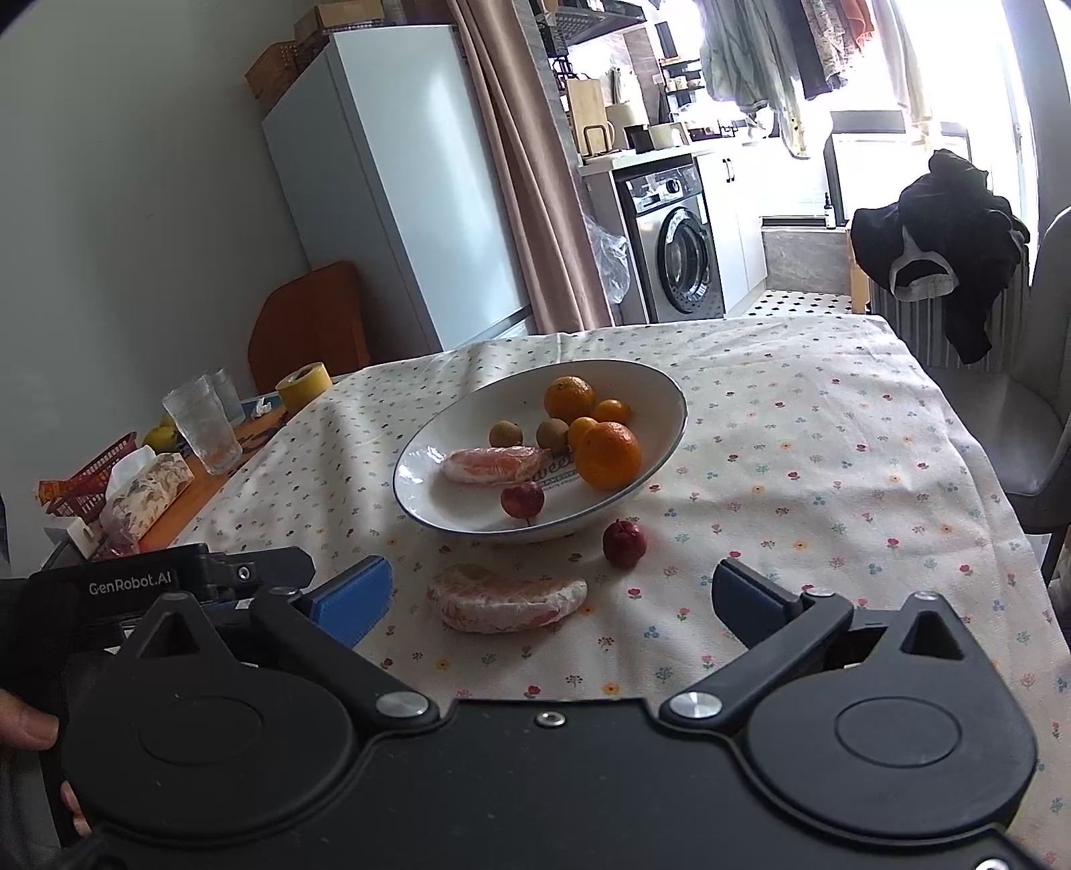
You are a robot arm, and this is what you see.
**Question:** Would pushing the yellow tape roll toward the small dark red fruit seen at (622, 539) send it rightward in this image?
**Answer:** Yes.

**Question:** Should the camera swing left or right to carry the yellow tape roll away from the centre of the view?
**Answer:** Right.

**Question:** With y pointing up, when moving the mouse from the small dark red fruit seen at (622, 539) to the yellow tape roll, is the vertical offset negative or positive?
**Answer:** Positive.

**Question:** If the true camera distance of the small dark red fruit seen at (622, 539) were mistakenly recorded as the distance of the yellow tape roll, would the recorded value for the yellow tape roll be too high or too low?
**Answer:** Too low.

